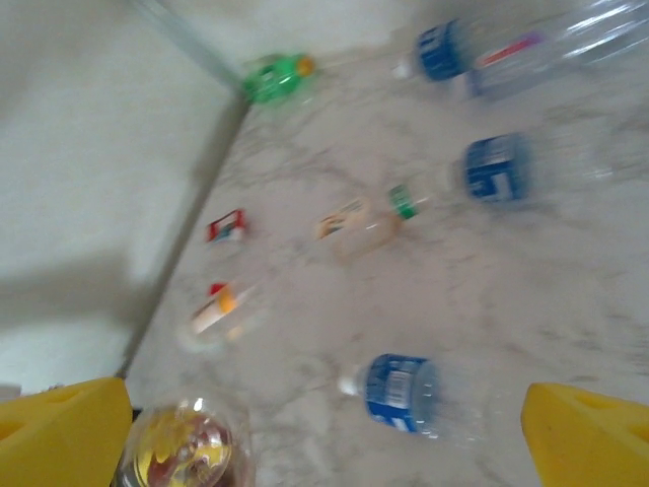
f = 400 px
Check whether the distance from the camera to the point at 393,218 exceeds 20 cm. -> yes
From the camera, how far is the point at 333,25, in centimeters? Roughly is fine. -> about 62 cm
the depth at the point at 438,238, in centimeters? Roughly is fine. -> about 45 cm
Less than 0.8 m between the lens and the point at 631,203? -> yes
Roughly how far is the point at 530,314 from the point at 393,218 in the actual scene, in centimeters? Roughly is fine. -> about 20 cm
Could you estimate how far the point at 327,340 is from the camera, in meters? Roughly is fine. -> about 0.49 m
